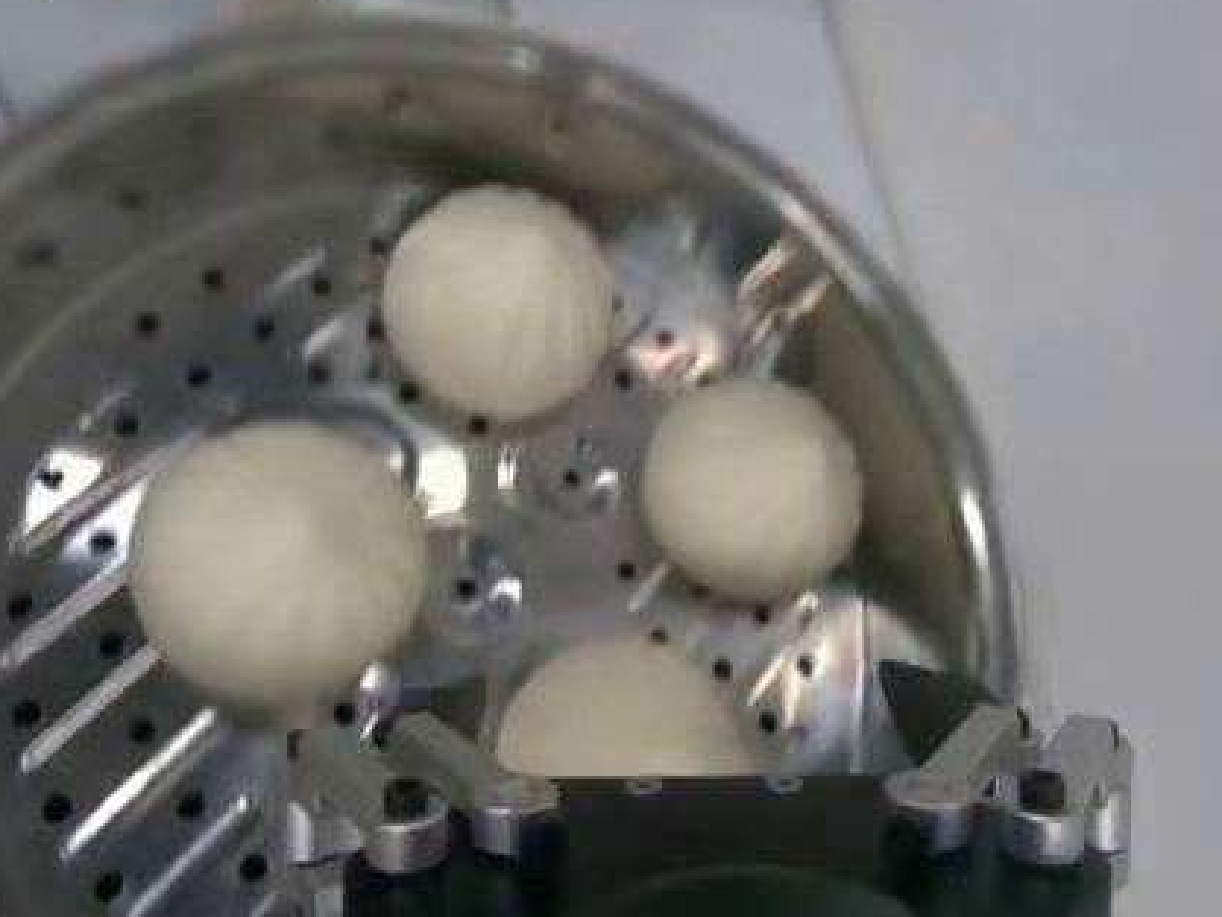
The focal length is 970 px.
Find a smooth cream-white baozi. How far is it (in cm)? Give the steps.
Position in the image: (276, 537)
Edge pixels: (164, 654), (385, 467)
Span in the image = sqrt((385 - 164)^2 + (654 - 467)^2) = 289 px
Real span: about 7.1 cm
Distance = focal length * real span / span in the image = 970 * 7.1 / 289 = 23.8 cm
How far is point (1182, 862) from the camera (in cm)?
46.7
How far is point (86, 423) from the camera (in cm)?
27.7
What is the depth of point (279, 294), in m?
0.313
